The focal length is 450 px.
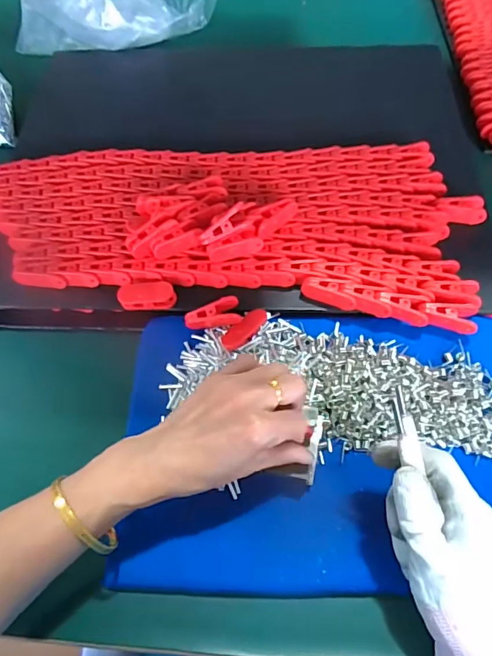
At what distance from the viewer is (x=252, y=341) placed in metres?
0.389

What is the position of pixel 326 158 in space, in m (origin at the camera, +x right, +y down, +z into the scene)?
(0.083, -0.175, 0.467)

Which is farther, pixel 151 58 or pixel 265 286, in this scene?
pixel 151 58

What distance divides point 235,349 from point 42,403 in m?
0.396

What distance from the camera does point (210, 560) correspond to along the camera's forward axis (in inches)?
13.12

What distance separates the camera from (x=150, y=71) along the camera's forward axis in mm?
606

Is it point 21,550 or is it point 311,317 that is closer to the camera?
point 21,550

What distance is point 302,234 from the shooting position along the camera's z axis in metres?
0.421

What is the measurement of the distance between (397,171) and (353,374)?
21.9 cm

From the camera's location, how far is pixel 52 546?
0.897 feet

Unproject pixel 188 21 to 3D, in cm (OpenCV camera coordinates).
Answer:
(-7.8, -42.2, 62.3)

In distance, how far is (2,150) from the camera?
1.850 feet

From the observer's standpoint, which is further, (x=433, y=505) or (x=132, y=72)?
(x=132, y=72)

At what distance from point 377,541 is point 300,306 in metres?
0.199

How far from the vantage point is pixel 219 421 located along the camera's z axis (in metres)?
0.284

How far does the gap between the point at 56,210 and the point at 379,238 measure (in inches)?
12.28

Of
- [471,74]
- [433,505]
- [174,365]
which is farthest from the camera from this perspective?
[471,74]

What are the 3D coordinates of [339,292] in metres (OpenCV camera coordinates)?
(0.080, -0.030, 0.388)

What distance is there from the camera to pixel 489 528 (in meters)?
0.274

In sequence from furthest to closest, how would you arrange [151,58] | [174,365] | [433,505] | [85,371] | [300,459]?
[85,371], [151,58], [174,365], [300,459], [433,505]

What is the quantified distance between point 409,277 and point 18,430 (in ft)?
1.774

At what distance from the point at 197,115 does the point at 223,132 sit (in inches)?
1.68

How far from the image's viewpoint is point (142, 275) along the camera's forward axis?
40.8cm
